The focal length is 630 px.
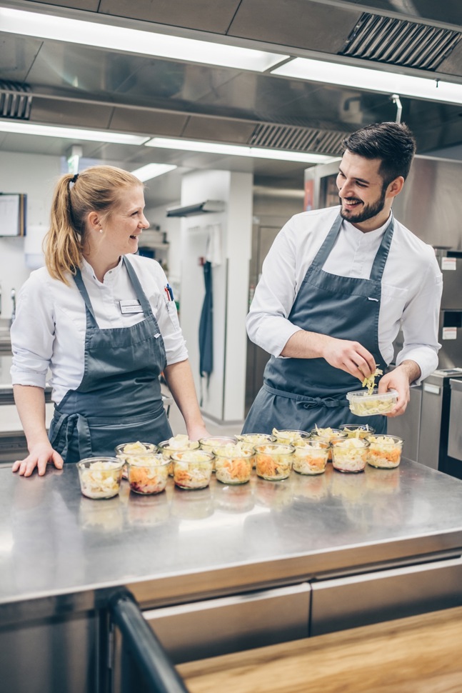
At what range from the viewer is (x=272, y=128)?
4684mm

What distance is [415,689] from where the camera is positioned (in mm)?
1135

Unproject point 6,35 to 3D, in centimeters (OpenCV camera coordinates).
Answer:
(-110, -152, 309)

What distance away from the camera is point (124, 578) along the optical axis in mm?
1073

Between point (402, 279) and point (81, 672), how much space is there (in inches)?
62.0

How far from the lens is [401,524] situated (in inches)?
53.4

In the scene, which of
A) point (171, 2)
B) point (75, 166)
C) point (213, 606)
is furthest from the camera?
point (75, 166)

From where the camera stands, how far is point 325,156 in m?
5.43

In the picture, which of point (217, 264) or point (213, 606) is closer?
point (213, 606)

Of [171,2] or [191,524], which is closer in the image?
[191,524]

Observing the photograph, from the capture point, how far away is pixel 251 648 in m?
1.19

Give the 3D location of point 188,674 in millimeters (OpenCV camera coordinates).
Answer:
(-73, 566, 1090)

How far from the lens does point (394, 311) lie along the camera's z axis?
7.13 ft

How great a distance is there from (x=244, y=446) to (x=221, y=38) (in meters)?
1.78

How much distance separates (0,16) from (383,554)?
2574mm

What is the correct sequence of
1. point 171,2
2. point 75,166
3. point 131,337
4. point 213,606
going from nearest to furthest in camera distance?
point 213,606
point 131,337
point 171,2
point 75,166

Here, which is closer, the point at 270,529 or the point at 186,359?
the point at 270,529

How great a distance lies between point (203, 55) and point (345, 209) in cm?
140

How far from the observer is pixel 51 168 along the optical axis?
736 centimetres

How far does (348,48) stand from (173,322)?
1541 mm

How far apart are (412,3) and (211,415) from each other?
5.19 m

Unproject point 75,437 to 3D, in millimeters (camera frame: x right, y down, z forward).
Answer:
(-467, 273, 1891)

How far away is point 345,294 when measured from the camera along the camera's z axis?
84.3 inches
